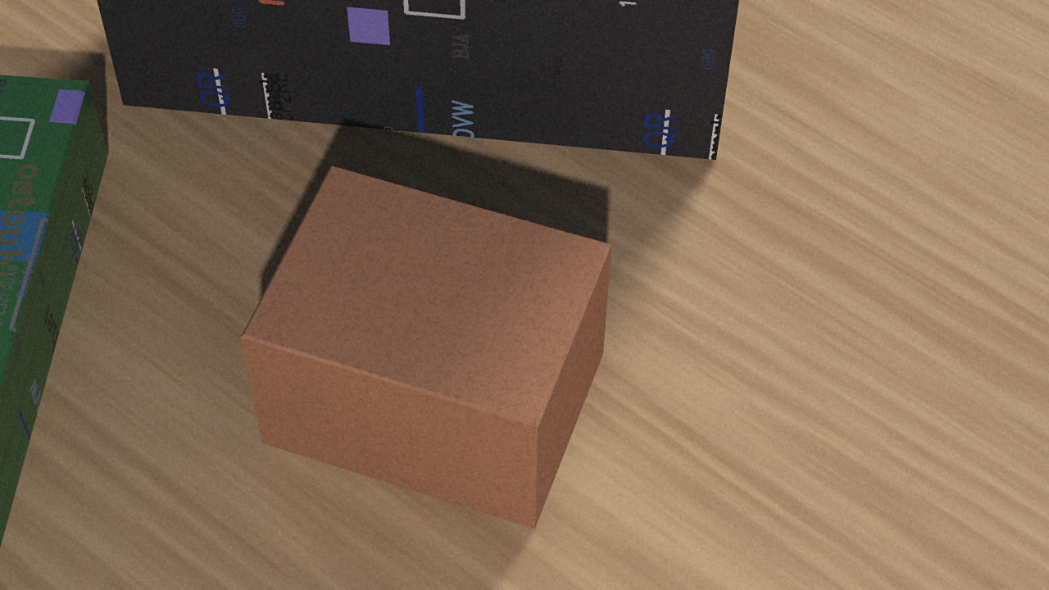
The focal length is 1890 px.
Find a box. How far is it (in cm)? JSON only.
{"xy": [429, 343], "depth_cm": 51.9}
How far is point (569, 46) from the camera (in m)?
0.59
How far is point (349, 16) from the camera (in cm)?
59.5
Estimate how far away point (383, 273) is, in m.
0.53
